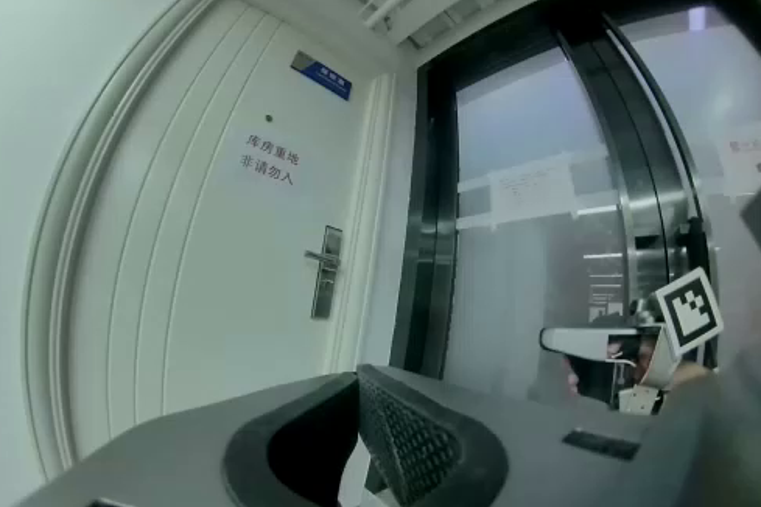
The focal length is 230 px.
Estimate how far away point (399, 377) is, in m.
0.10
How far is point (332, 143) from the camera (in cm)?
91.1
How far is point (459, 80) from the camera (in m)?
1.20
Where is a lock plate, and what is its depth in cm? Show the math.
Position in the image: (322, 269)
Edge pixels: (323, 238), (323, 318)
Apparent size = 318 - 238 = 80 px
Physical size ≈ 29.2 cm
Distance = focal length · physical size / apparent size = 230 · 29.2 / 80 = 84.0 cm
